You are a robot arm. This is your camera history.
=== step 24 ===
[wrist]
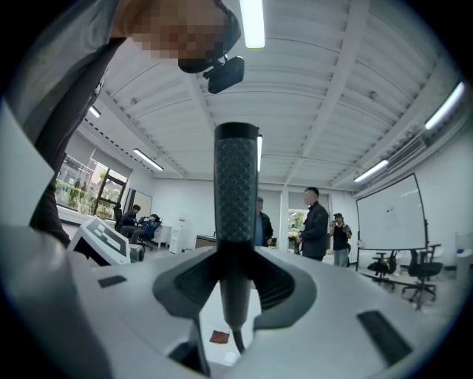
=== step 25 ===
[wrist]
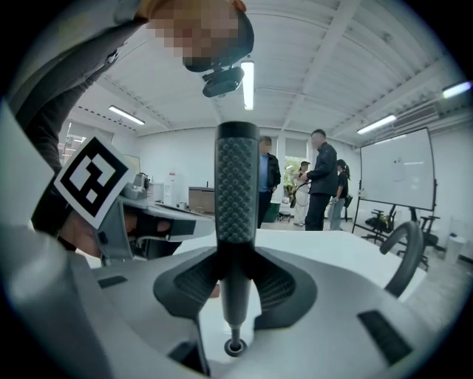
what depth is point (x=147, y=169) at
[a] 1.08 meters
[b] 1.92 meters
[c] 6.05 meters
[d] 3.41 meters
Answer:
[d] 3.41 meters
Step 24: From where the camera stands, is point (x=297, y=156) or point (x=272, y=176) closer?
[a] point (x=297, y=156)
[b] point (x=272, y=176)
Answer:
[a] point (x=297, y=156)
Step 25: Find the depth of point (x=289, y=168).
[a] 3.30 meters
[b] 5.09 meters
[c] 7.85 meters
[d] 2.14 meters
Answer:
[a] 3.30 meters
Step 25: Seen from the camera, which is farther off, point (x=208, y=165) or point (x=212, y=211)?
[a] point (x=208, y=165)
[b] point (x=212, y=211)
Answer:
[a] point (x=208, y=165)
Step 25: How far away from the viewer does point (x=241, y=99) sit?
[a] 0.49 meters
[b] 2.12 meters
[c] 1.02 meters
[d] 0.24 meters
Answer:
[b] 2.12 meters
